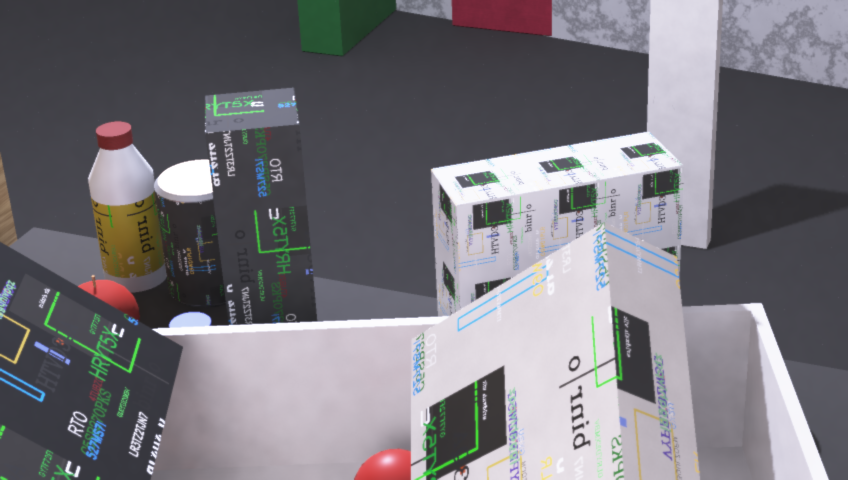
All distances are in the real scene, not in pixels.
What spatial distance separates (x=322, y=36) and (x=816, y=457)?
3.290m

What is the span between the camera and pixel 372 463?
105.2 cm

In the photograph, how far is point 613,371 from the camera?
0.772 m

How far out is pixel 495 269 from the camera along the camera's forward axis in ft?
3.602

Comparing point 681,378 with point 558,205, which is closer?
point 681,378

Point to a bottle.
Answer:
(126, 211)

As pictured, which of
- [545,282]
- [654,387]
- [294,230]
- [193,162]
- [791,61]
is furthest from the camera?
[791,61]

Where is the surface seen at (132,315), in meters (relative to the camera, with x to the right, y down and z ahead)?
(-0.238, 0.062, 1.276)

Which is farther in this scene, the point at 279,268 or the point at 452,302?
the point at 279,268

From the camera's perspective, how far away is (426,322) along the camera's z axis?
1.091m

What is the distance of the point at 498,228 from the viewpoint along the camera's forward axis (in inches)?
42.63

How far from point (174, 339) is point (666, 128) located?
2.085 meters

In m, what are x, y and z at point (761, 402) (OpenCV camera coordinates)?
(0.230, 0.111, 1.064)

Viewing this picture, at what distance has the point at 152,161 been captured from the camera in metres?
3.622

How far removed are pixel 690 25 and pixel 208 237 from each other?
1.801 m

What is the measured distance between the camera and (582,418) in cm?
77.8

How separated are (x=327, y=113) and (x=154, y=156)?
0.443m

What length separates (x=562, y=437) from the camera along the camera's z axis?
0.785 meters
